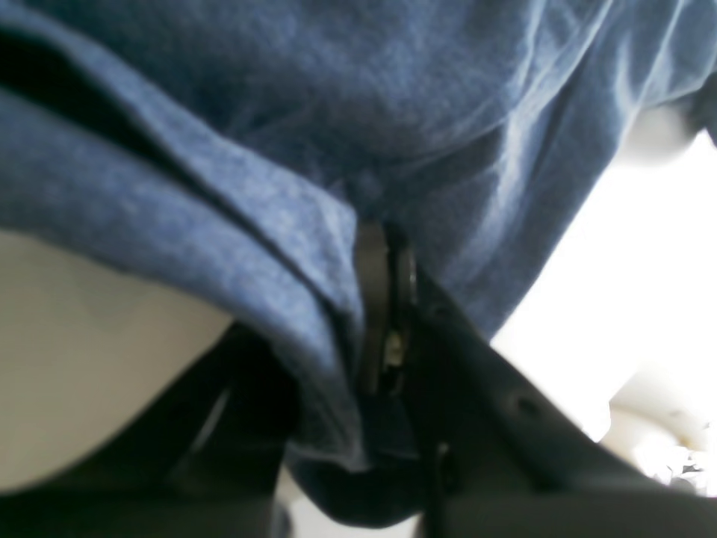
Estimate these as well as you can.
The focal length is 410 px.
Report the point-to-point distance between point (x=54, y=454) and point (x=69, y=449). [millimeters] 3 millimeters
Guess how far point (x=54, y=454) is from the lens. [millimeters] 87 millimeters
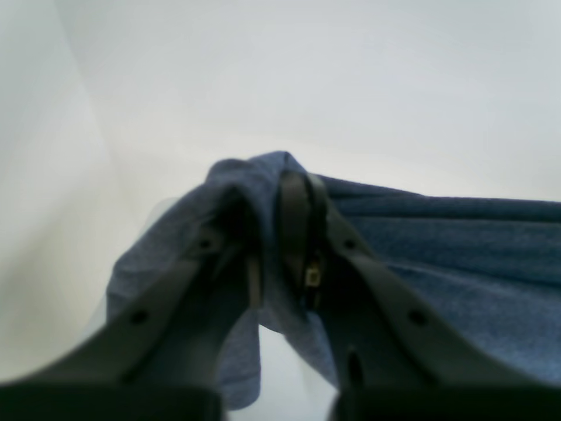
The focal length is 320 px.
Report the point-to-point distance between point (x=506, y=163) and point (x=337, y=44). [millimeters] 354 millimeters
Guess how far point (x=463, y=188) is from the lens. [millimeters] 591 millimeters
